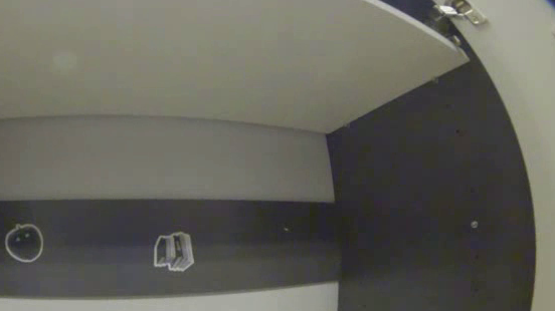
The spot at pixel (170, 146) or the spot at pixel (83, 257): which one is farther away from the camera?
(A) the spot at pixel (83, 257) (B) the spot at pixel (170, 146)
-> (B) the spot at pixel (170, 146)
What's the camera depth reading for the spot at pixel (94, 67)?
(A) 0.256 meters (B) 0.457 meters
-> (A) 0.256 meters
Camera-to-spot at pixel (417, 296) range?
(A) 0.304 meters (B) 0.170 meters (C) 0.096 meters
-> (A) 0.304 meters
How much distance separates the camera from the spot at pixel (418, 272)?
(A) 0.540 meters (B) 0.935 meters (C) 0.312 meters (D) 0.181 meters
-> (C) 0.312 meters
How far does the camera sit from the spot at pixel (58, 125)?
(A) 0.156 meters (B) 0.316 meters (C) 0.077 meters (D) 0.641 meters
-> (B) 0.316 meters
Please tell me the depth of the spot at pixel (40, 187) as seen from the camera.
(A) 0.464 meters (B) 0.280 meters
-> (B) 0.280 meters
